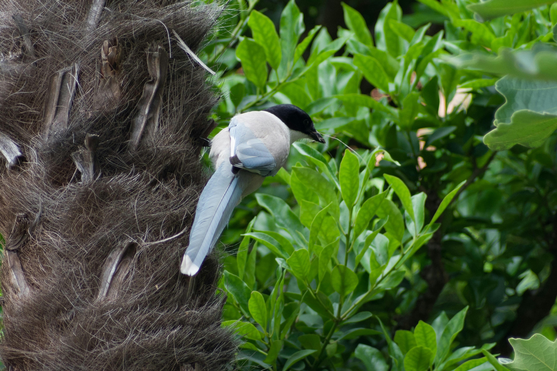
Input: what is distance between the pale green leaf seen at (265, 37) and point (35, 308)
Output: 625 millimetres
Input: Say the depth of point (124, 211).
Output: 897 millimetres
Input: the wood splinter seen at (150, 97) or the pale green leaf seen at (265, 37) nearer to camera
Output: the wood splinter
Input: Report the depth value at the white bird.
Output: 1006 millimetres
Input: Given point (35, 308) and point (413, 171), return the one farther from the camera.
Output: point (413, 171)
